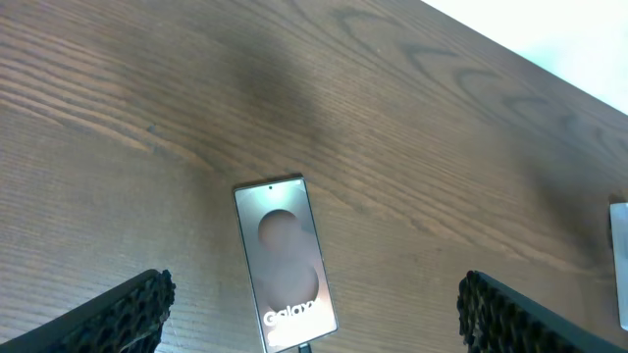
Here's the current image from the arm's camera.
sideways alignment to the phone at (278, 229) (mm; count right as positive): -39
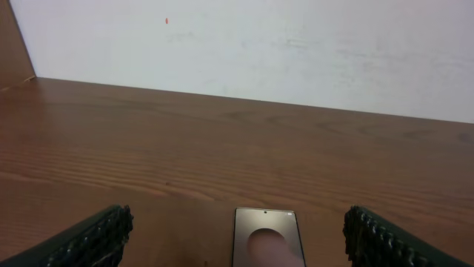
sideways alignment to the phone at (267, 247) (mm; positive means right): 32
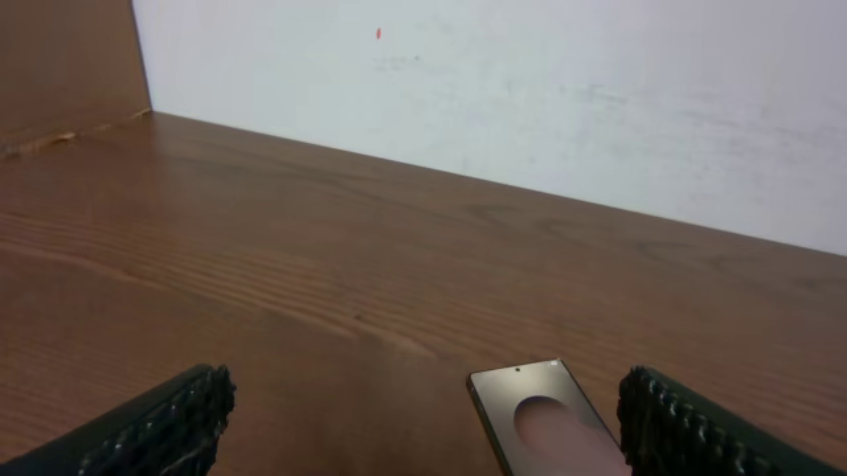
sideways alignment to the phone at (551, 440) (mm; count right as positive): 78
